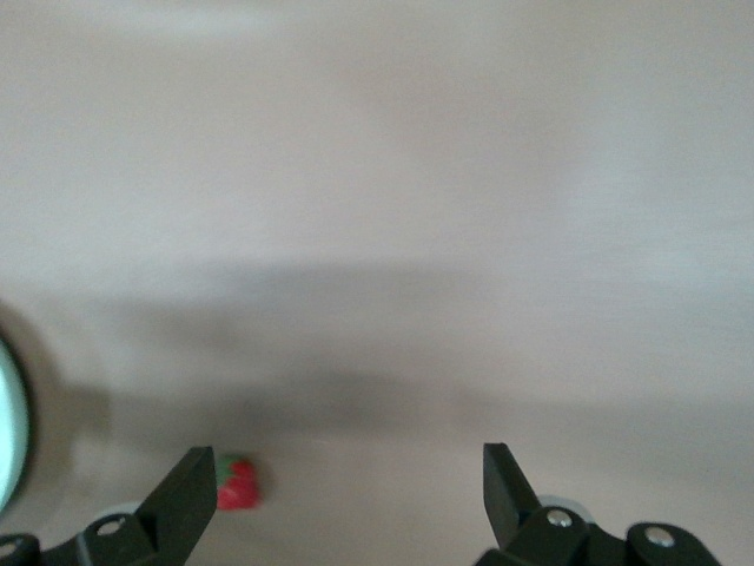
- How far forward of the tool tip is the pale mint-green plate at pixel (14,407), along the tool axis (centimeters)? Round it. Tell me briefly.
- Roughly 15 centimetres.
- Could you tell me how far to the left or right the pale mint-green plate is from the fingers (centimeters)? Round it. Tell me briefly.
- Estimate: 24 centimetres left.
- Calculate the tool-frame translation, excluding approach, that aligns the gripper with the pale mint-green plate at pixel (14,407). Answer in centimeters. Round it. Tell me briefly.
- Move 24 centimetres left and 4 centimetres down.
